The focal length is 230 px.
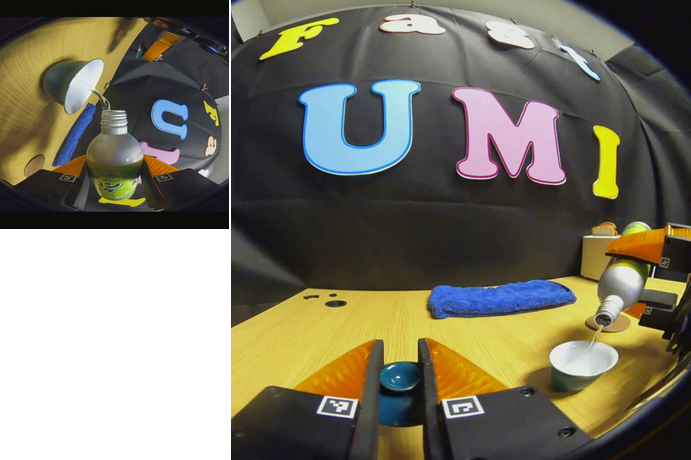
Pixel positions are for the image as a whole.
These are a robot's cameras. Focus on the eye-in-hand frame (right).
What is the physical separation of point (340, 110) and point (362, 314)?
0.566 m

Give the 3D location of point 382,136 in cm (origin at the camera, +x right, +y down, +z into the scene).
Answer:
(-18.1, -27.0, 49.5)

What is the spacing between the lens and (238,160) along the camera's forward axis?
14.28 inches

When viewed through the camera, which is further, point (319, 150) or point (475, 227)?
point (475, 227)

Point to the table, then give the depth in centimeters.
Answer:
(289, 346), 21.0 centimeters

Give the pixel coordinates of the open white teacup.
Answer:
[582,365]

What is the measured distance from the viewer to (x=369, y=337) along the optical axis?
302mm

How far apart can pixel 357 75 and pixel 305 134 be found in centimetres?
25.3

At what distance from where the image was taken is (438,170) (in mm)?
560

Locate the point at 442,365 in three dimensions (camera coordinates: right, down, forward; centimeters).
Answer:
(-0.5, 8.1, 10.0)

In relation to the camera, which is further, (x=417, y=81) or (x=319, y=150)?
(x=417, y=81)

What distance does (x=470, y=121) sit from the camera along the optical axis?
1.840 feet

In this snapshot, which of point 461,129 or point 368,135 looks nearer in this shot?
point 368,135

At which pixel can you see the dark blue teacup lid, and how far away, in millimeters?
(400, 383), 87 millimeters

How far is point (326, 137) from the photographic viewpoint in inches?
17.49

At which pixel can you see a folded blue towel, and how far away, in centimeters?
(500, 299), 48.3 centimeters

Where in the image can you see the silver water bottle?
(621, 284)

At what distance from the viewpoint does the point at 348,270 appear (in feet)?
1.780

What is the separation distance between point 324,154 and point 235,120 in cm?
36.7

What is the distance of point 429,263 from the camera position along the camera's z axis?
1.978 ft

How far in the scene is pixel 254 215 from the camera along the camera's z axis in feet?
1.356

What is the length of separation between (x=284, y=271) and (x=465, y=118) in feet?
2.334
